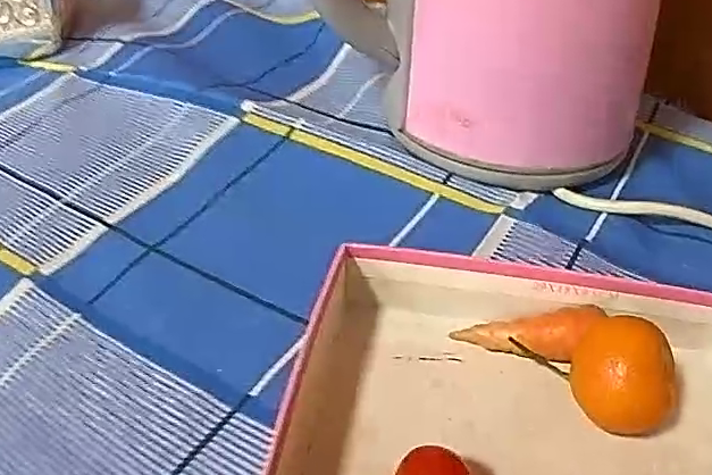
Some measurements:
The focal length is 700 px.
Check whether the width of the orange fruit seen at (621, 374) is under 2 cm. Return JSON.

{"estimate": false}

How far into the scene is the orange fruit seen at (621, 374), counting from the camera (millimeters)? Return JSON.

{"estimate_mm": 232}

